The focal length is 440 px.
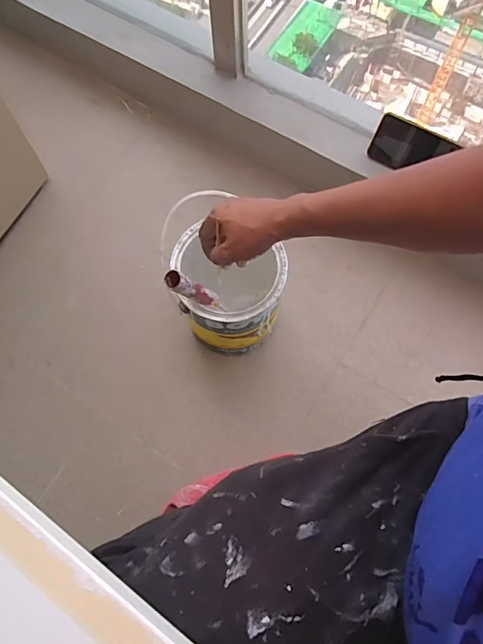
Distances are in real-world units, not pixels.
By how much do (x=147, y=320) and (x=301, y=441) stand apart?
0.344m

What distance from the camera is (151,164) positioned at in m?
0.929

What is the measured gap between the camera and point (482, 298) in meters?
0.794

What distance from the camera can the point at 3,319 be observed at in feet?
2.649

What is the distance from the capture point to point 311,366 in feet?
2.582

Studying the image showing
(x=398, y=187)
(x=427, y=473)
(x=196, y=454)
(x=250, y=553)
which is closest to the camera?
(x=250, y=553)

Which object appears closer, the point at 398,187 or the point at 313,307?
the point at 398,187

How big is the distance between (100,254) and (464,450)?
0.732m

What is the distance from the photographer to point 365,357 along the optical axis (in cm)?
79.0

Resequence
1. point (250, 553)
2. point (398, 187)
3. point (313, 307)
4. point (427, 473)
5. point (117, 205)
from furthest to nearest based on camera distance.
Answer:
point (117, 205) → point (313, 307) → point (398, 187) → point (427, 473) → point (250, 553)

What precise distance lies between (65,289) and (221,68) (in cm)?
51.4

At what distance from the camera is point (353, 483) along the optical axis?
0.347m

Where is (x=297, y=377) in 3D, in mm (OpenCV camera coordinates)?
(99, 98, 780)

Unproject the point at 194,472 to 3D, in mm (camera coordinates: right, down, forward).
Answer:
(-77, 246, 724)

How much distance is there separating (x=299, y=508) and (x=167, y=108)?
0.844m

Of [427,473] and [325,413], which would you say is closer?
[427,473]

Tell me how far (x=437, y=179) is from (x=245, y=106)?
0.536m

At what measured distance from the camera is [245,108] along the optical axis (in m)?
0.811

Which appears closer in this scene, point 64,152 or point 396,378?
point 396,378

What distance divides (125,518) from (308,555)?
0.486 metres

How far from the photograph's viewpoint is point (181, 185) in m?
0.915

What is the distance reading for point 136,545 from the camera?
385 millimetres

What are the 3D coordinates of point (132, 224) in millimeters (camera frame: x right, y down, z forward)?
(-222, -198, 899)
